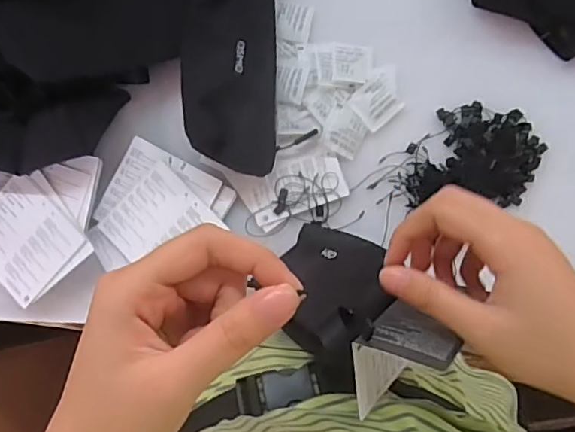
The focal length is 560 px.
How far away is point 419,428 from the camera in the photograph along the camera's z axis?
1.010 feet

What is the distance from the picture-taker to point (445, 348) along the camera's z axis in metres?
0.289

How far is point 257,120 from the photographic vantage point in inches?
19.92

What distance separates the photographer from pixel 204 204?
52.6 cm

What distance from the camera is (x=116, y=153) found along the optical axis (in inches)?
21.21

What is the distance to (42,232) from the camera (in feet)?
1.724

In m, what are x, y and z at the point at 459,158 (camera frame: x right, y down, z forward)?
(0.152, -0.051, 0.510)

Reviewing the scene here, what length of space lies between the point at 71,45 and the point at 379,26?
28.4cm

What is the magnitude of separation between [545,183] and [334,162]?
7.27 inches

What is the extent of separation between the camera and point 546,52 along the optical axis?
52.0 centimetres

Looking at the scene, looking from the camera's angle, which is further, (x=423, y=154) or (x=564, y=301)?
(x=423, y=154)

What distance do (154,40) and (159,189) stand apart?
143 mm

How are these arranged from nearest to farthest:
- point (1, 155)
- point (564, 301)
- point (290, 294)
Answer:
point (290, 294)
point (564, 301)
point (1, 155)

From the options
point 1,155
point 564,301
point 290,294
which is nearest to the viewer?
point 290,294

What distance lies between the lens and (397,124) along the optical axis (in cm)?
52.5

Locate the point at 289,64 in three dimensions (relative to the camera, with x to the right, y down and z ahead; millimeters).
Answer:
(1, -140, 528)

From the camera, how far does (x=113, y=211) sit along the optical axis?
1.749 feet

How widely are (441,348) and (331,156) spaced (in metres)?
0.272

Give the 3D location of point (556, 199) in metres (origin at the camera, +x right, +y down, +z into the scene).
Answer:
(0.233, -0.014, 0.501)

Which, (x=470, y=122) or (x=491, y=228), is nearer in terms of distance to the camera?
(x=491, y=228)

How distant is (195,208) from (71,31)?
196mm

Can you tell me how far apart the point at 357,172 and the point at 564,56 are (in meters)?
0.207
